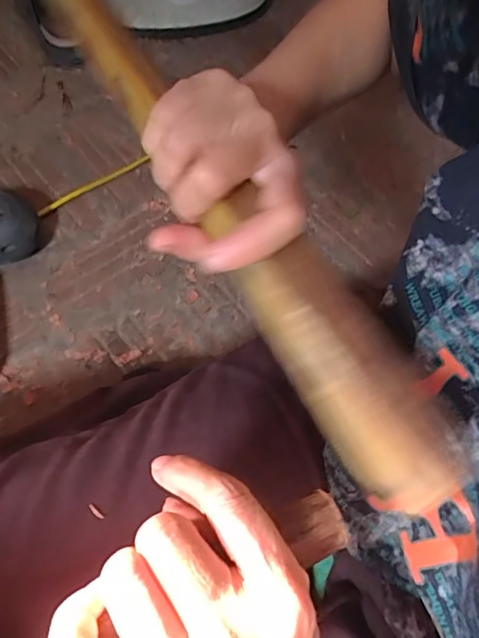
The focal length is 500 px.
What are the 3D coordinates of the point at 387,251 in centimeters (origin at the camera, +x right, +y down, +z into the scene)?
(18.3, -8.3, 61.5)

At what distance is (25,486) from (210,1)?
76.9cm

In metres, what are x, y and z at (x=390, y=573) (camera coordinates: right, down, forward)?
(0.091, 0.154, 0.307)

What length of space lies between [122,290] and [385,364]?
42.1 centimetres

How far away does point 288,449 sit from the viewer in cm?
30.1

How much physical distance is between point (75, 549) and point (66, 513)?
0.02m

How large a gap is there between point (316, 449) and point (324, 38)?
0.27 meters

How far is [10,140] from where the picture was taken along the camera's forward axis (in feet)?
2.12

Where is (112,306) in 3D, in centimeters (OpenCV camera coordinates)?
(-14.2, -1.4, 57.0)

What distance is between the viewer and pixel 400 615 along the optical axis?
11.71 inches

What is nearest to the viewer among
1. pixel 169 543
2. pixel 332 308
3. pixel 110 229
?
pixel 169 543

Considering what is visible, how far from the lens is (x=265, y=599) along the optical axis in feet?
0.55

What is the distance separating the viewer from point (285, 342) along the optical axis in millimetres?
222

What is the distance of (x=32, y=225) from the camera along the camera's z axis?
1.839 feet

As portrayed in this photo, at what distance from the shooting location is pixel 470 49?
29.6 centimetres

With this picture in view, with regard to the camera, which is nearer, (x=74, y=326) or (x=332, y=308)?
(x=332, y=308)

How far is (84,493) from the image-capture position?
262mm

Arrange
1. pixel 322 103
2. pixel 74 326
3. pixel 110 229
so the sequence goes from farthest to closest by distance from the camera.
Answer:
pixel 110 229 → pixel 74 326 → pixel 322 103

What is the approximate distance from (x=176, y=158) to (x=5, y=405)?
1.283ft

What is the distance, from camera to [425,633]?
0.30m

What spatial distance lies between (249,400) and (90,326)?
0.985 ft

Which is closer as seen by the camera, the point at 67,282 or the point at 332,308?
the point at 332,308

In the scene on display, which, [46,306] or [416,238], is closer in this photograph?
[416,238]
